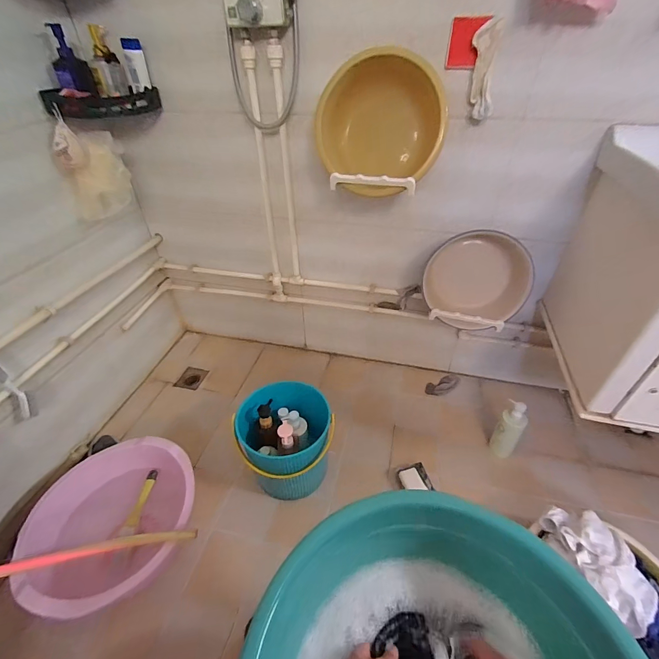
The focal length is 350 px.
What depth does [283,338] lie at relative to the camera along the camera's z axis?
1.496 meters

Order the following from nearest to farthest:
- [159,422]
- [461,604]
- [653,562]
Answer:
[461,604] < [653,562] < [159,422]

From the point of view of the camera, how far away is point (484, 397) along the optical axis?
125.9 centimetres

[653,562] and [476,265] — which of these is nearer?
[653,562]

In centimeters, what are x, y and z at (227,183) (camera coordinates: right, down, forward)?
(-37.4, -53.7, 127.2)

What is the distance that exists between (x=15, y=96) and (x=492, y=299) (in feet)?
4.529

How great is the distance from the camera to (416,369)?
54.21 inches

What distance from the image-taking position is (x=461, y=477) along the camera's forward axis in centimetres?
104.6

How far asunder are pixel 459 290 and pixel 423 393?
1.371ft

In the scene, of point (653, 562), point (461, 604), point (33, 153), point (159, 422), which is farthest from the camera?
point (159, 422)

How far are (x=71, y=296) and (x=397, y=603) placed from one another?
1139 mm

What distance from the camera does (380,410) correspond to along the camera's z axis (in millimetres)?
1220

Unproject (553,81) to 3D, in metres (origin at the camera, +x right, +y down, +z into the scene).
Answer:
(0.518, -0.573, 0.797)

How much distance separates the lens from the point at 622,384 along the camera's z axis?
713 millimetres

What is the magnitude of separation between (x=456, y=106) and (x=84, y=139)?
3.270ft

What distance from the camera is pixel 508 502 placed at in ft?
3.437

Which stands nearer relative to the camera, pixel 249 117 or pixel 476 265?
pixel 249 117

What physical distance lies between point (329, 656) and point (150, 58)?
1.373 m

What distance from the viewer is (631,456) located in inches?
43.29

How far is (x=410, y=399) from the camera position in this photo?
126.8cm

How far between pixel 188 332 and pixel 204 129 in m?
0.816

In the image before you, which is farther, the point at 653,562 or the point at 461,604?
the point at 653,562

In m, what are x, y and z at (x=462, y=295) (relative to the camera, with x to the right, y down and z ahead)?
(0.418, -0.105, 1.087)
